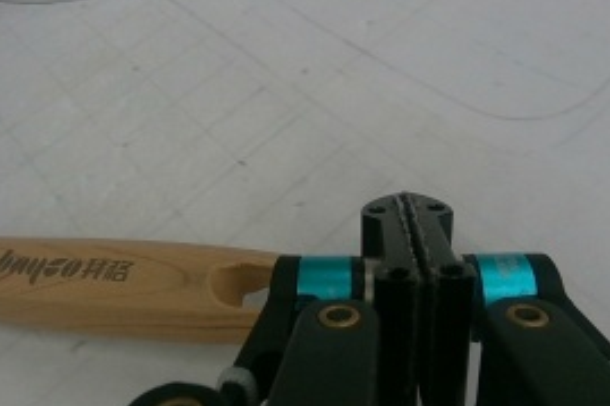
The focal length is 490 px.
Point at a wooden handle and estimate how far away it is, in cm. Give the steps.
Pixel: (137, 289)
Endpoints: (83, 329), (88, 241)
Size in pixels = sqrt((88 - 83)^2 + (329 - 241)^2) = 88 px
Real size ≈ 2.2 cm
Depth = focal length * real size / size in pixels = 490 * 2.2 / 88 = 12.2 cm
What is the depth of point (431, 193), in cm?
13.3
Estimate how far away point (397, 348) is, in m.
0.077
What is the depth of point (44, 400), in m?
0.119
